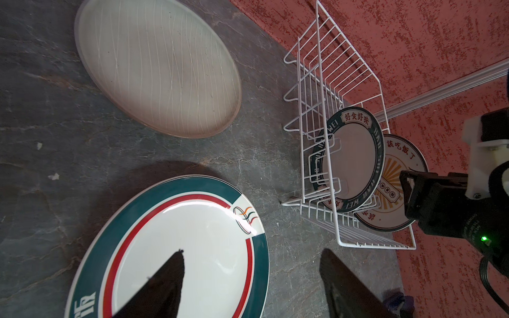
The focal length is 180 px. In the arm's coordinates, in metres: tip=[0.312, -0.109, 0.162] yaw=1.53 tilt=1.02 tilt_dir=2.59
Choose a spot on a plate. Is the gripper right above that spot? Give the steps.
Plate: at (191, 213)
Going straight down, the gripper lands at: (173, 244)
Gap right in the picture: about 0.016 m
Gap up in the picture: about 0.032 m
Picture right, in the arm's axes = (cos(yaw), sin(yaw)) = (cos(1.53), sin(1.53)) = (0.041, 0.999)
Picture up, in the arm's axes = (-sin(yaw), cos(yaw)) = (-0.999, 0.041)
Move = gap right * picture right + gap up * picture up = 0.016 * (0.041, 0.999) + 0.032 * (-0.999, 0.041) = (-0.031, 0.017) m
Target = tip + move = (0.312, -0.109) + (-0.031, 0.017) = (0.281, -0.092) m
Length of the move = sqrt((-0.031)^2 + 0.017^2) = 0.035 m
Lined up (within 0.02 m)? 0.035 >= 0.02, so no
